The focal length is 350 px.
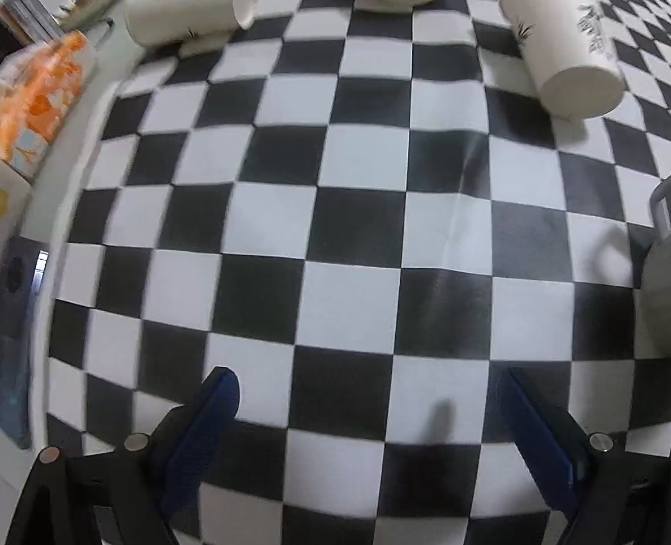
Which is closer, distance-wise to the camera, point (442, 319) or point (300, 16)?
point (442, 319)

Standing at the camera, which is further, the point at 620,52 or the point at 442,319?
the point at 620,52

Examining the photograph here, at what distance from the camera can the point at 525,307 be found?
0.149 metres

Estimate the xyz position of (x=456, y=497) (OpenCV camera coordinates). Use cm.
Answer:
(5.5, 10.7, 13.2)

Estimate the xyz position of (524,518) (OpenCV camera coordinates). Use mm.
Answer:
(91, 124, 123)

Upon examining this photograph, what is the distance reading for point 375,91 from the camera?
0.188 meters

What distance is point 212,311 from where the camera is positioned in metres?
0.167

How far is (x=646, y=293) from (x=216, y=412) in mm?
215

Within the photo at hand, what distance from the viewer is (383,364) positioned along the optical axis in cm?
15.2

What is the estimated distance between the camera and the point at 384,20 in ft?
0.674

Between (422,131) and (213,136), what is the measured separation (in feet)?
0.407

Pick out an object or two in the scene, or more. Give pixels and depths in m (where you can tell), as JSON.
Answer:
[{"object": "dark blue booklet", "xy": [12, 340]}, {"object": "orange-patterned bag", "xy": [38, 96]}, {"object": "checkered tablecloth", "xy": [363, 226], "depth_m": 0.168}]

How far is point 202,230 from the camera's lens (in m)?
0.179

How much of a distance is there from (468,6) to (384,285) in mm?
238

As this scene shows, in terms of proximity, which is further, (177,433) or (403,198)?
(403,198)

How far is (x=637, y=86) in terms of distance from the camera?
172 mm

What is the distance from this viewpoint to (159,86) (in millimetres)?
215

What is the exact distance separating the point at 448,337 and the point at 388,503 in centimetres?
8.5
